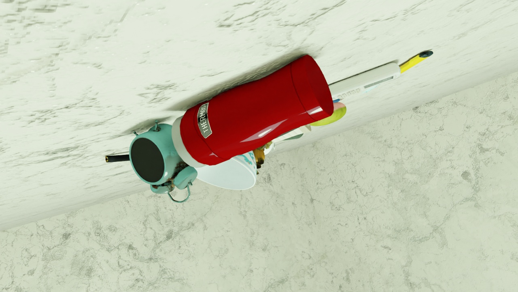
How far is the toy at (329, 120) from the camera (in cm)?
91.5
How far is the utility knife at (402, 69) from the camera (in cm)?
73.6
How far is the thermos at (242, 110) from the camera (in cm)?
48.1
